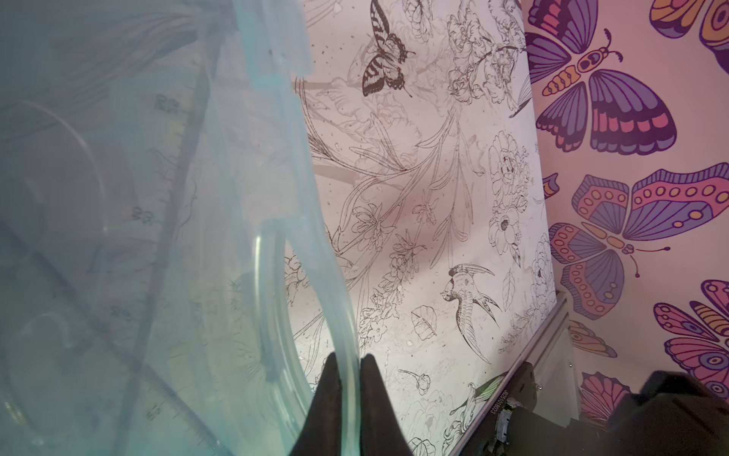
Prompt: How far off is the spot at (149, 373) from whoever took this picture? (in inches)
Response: 5.4 inches

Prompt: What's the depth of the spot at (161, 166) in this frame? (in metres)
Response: 0.138 metres

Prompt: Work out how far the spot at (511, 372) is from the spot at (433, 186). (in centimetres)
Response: 30.5 centimetres

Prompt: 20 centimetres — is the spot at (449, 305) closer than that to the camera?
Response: No

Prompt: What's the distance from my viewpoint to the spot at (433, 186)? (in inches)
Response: 11.0 inches

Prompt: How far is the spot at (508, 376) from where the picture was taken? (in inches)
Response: 14.7 inches

